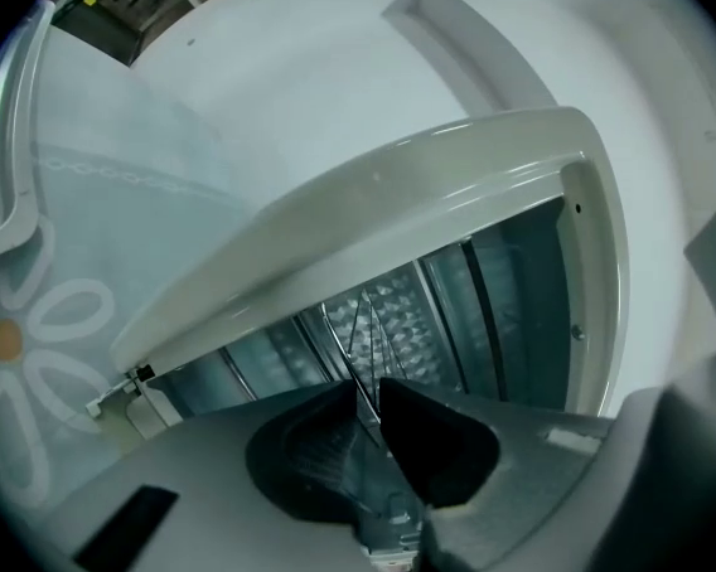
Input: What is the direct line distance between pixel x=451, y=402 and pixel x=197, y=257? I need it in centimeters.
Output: ~25.8 cm
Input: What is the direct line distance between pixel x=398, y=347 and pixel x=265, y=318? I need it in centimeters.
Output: ~28.2 cm
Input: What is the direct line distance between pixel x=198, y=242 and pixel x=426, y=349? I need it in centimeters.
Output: ~36.0 cm
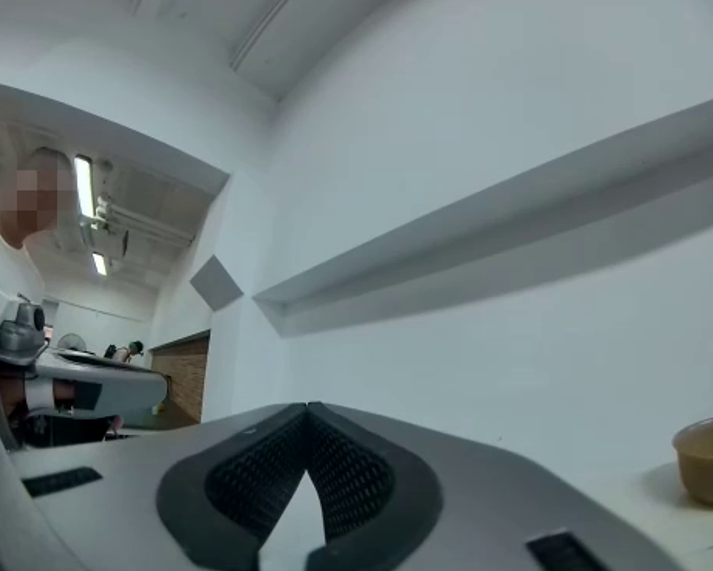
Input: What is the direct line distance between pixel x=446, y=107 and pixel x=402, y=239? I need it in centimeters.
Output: ~33.8 cm
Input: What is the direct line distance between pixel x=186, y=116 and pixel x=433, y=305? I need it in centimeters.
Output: ~155.8 cm
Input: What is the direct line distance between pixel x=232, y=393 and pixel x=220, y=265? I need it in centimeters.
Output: ~50.7 cm
